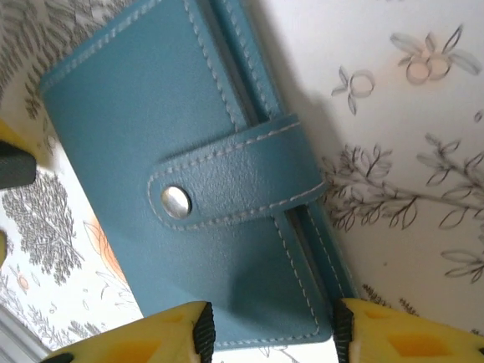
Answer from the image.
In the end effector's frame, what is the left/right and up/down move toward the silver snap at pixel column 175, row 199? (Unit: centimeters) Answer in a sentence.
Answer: Slide 2.7 cm left and 3.1 cm up.
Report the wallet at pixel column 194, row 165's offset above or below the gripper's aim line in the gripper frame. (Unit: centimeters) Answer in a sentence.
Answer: It's 4.1 cm up.
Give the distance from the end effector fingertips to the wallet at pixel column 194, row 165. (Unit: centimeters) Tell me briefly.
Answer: Close to 4.8 cm.
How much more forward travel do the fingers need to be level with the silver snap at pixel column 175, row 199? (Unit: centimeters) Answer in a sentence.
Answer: It's 1.3 cm.
